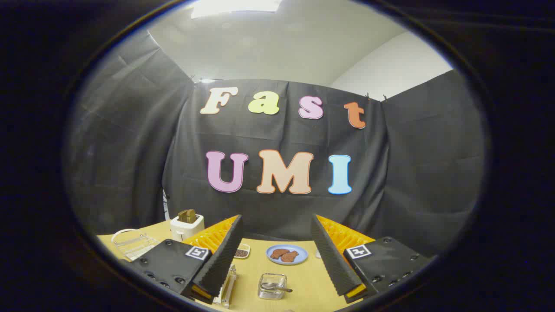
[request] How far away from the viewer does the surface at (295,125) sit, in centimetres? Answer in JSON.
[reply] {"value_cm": 94.7}
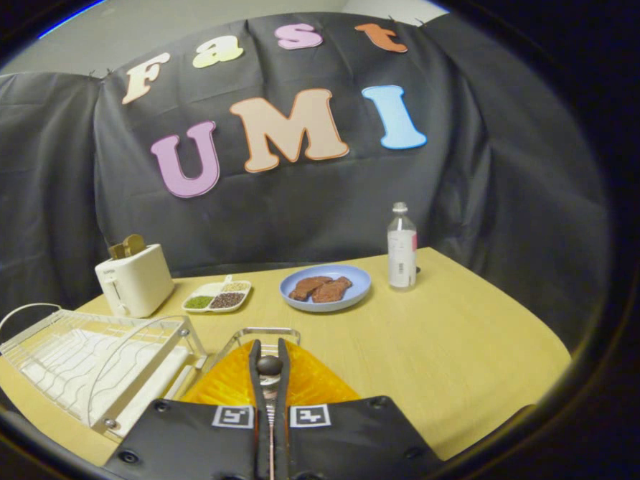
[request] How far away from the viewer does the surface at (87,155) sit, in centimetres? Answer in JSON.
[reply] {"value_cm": 59.2}
